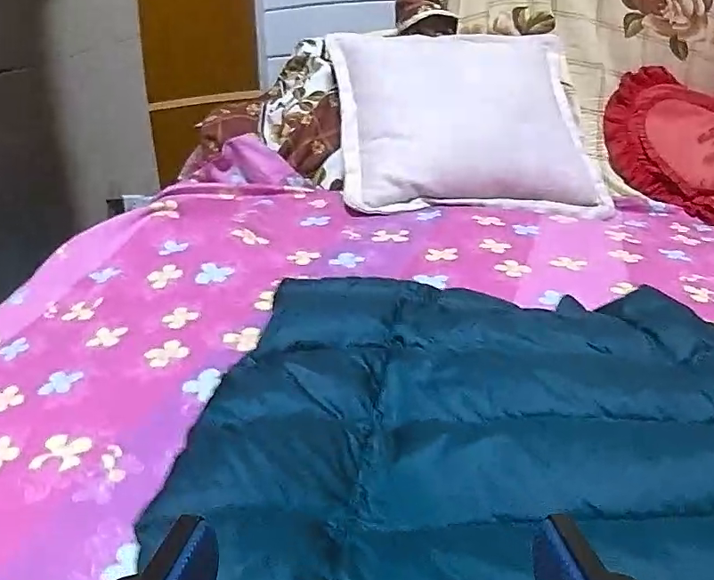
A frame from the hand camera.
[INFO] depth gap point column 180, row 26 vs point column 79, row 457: 0.894 metres
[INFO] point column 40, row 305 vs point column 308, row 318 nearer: Point column 308, row 318
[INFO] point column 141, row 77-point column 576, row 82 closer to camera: Point column 576, row 82
